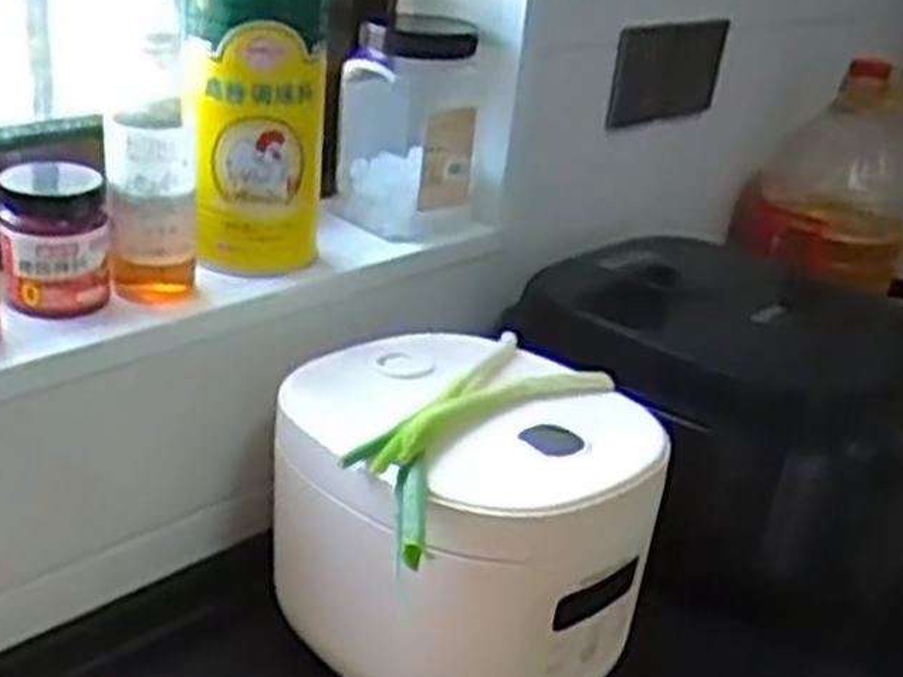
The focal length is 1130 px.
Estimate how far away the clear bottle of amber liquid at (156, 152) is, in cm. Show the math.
Endpoints: (160, 1), (180, 299)
Real size ≈ 20.6 cm
Size in pixels = √((180 − 160)² + (299 − 1)²) = 299 px
Distance = focal length × real size / size in pixels = 1130 × 20.6 / 299 = 77.9 cm
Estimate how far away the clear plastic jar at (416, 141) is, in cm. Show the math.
Endpoints: (414, 13), (399, 241)
Real size ≈ 18.8 cm
Size in pixels = √((414 − 399)² + (241 − 13)²) = 228 px
Distance = focal length × real size / size in pixels = 1130 × 18.8 / 228 = 93.2 cm
